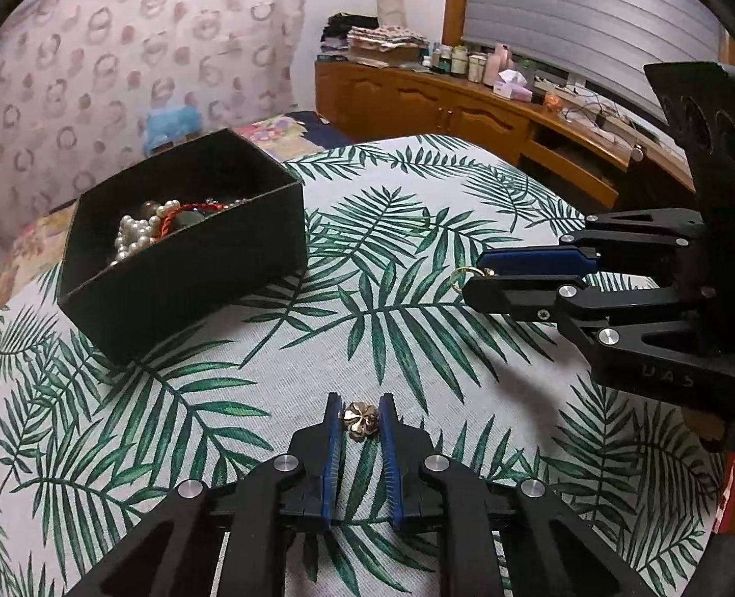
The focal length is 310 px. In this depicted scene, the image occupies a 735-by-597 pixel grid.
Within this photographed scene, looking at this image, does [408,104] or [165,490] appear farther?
[408,104]

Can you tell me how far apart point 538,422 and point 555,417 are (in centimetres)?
1.2

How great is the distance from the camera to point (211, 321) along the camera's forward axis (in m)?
0.153

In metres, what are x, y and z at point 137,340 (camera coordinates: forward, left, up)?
(0.128, 0.117, -0.019)

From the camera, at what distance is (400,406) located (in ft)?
0.430

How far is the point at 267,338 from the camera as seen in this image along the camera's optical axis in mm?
149

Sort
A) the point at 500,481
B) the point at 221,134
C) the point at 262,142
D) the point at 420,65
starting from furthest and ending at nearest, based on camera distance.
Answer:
the point at 420,65 > the point at 262,142 > the point at 221,134 > the point at 500,481

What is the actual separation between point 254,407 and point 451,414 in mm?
87

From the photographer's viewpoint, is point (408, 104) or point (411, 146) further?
point (408, 104)

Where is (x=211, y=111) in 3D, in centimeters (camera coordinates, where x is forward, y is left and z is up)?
(149.6, 93.6, 116.6)

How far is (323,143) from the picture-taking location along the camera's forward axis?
1057 millimetres

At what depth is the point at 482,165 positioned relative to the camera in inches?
12.15

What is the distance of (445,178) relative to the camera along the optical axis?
0.900 ft

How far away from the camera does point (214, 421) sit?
0.118 metres

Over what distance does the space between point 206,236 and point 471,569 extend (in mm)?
146

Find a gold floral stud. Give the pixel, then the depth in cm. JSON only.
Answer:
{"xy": [360, 421], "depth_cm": 12.2}

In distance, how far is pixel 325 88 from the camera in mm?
1751

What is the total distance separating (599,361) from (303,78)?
2.290m
